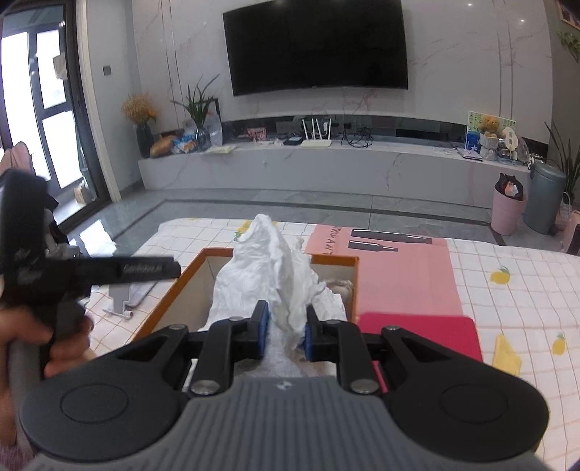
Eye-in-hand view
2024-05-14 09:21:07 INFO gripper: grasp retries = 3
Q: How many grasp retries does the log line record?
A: The log line records 3 grasp retries.
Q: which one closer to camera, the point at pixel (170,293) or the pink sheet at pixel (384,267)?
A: the point at pixel (170,293)
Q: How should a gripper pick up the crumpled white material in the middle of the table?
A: Pinch a raised fold and lift slowly, since it looks thin and could snag or tear.
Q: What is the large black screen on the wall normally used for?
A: It is normally used for watching programmes or showing pictures and video.
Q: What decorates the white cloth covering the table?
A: It has a grid of small dark marks with yellow fruit-like shapes scattered over it.
